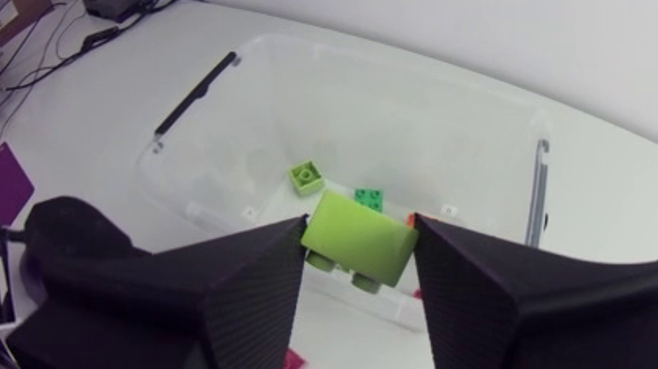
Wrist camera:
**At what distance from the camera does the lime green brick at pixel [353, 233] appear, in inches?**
Maybe 3.9 in.

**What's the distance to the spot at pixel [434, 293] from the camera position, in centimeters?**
Roughly 8.0 cm from the viewpoint.

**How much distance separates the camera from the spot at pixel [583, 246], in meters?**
Its depth is about 0.346 m.

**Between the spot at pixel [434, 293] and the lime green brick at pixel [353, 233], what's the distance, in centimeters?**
Roughly 2.9 cm.

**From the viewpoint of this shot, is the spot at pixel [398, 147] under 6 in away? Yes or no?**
no

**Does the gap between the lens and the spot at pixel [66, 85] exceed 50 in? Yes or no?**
no

